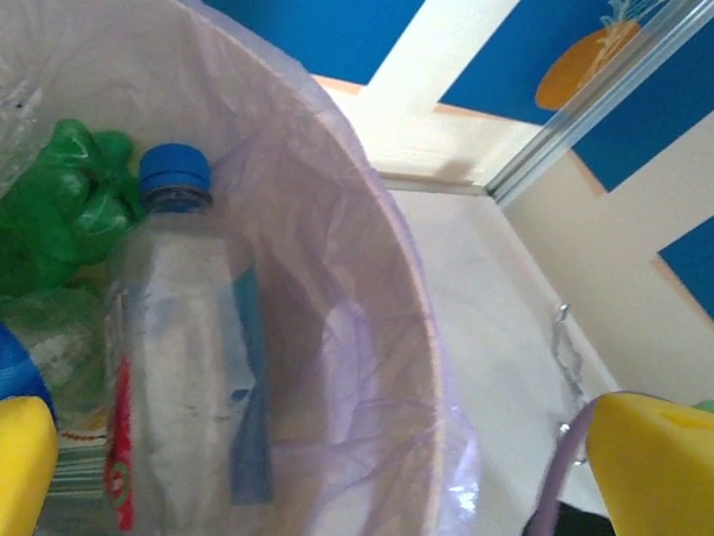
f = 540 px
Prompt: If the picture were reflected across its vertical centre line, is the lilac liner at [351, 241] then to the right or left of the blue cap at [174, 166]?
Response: left

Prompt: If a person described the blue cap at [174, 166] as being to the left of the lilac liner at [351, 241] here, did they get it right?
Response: yes

